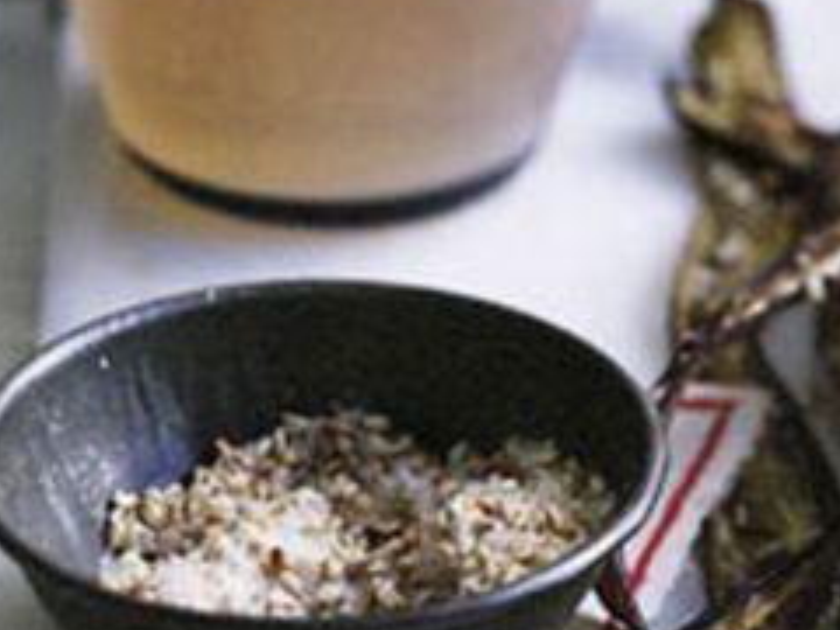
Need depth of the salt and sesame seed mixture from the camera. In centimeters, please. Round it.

Approximately 67 cm.

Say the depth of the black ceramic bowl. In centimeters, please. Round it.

Approximately 69 cm.

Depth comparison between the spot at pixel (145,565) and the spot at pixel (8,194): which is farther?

The spot at pixel (8,194).

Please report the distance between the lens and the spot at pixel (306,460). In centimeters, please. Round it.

Approximately 68 cm.

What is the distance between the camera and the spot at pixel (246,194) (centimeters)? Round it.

Approximately 79 cm.

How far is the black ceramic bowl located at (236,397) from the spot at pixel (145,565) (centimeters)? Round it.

Approximately 4 cm.

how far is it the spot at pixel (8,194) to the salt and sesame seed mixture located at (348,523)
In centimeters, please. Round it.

Approximately 17 cm.

